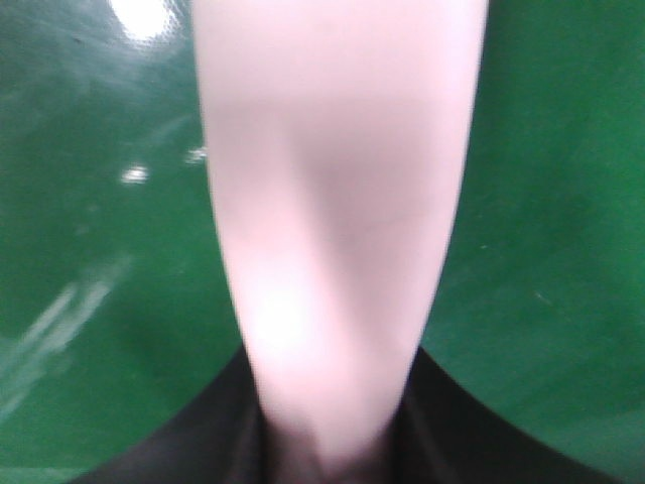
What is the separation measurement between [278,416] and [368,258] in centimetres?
3.3

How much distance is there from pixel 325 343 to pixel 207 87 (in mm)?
46

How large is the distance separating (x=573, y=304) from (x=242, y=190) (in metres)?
0.129

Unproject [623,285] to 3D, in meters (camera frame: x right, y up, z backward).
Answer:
(0.097, -0.020, -0.162)

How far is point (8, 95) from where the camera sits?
0.422 feet

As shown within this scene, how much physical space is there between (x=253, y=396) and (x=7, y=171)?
10.1cm

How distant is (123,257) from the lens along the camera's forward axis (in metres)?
0.148

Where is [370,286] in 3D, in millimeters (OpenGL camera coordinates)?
(8, -10, -82)

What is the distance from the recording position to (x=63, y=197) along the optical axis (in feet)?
0.459

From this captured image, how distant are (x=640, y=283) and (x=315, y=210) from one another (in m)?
0.135

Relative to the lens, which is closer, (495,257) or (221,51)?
(221,51)

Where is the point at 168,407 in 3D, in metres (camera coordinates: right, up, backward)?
(-0.052, -0.062, -0.170)

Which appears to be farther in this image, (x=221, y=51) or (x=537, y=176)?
(x=537, y=176)

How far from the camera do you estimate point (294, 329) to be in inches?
3.32

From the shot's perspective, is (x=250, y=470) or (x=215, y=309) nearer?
(x=250, y=470)

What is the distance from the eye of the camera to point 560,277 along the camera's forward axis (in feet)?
0.522

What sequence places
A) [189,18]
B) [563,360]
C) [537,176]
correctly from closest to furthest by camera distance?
[189,18] → [537,176] → [563,360]

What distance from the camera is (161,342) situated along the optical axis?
160 mm

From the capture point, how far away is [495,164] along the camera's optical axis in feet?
0.471

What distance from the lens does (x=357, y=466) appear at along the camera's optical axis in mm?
91

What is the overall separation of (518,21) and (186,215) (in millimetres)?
104

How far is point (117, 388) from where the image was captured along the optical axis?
166mm

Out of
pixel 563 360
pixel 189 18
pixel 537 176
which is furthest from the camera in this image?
pixel 563 360
